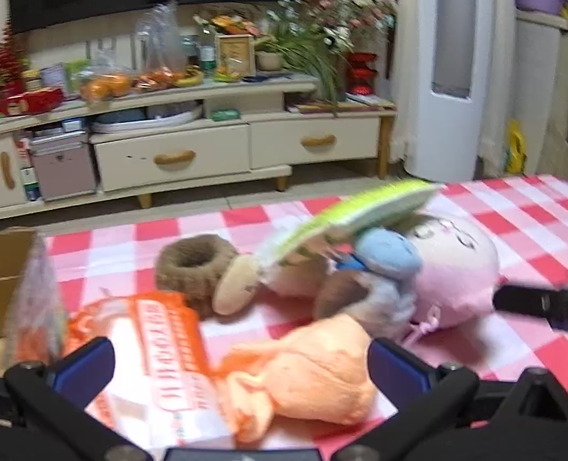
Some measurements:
What's the range from the camera to the spot at [219, 336]? Report lengths in centimetres. Just the number.
=> 29.9
I'd like to know which is nearer the camera: the spot at [69, 98] or the spot at [557, 144].
=> spot at [69, 98]
Let me know the depth of the spot at [23, 180]. Report lengths in centimetres. Just the number.
=> 114.4
